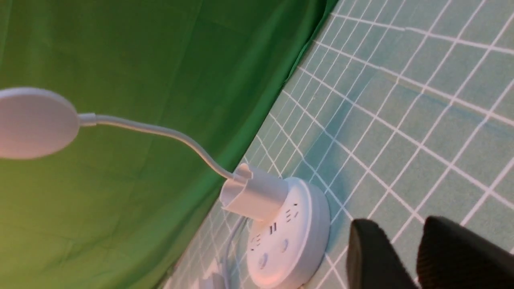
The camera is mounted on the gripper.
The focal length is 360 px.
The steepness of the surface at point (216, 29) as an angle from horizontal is 86°.
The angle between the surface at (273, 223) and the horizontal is 0°.
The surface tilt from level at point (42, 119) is 66°.
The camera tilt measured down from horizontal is 23°.
